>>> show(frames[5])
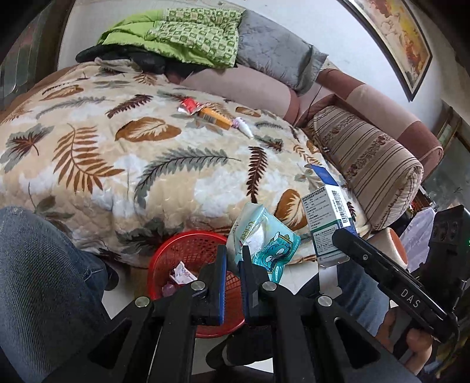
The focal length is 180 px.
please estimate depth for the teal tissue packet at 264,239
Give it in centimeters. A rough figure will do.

13 cm

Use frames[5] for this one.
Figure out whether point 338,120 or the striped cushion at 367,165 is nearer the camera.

the striped cushion at 367,165

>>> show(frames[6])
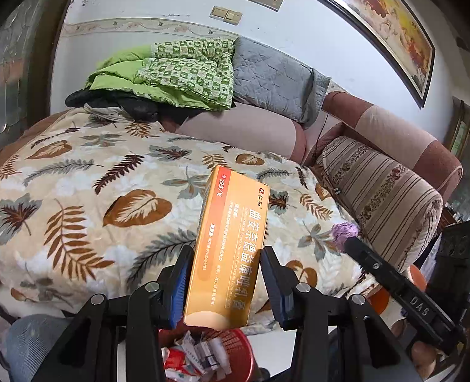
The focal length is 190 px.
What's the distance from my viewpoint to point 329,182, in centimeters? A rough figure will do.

85 cm

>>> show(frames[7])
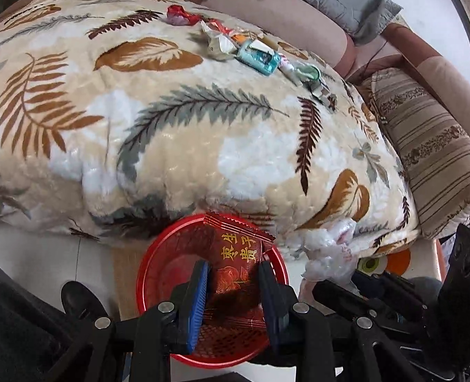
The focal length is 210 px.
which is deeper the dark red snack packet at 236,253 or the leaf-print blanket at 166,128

the leaf-print blanket

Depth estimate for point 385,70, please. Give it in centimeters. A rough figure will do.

70 cm

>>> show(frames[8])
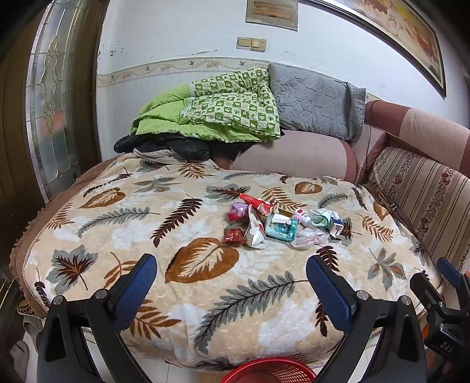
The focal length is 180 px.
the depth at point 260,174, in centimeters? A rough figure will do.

78 cm

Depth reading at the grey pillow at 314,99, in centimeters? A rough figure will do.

78 cm

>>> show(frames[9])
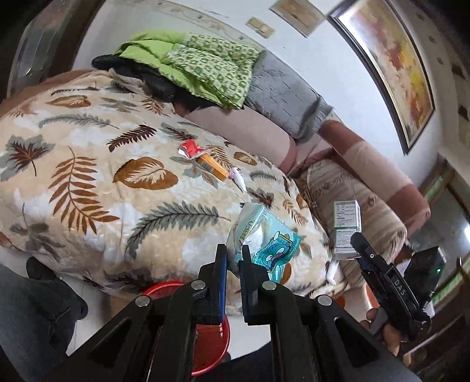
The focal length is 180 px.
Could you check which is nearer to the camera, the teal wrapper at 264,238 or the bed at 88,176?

the teal wrapper

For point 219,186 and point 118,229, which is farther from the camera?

point 219,186

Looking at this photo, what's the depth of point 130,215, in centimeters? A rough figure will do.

28 cm

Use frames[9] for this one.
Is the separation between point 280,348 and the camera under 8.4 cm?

yep

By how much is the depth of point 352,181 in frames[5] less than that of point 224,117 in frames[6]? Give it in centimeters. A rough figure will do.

20 cm

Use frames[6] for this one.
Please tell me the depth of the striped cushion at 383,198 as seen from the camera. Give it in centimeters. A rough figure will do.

58 cm

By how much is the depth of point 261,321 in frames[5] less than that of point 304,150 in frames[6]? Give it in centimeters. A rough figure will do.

99 cm

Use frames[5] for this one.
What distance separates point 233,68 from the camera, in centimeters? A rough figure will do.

75 cm

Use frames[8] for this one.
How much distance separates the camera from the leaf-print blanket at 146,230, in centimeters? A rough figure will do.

40 cm

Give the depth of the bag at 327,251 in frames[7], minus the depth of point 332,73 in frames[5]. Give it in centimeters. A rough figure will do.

-72 cm

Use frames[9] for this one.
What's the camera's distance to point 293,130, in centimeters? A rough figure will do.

108 cm

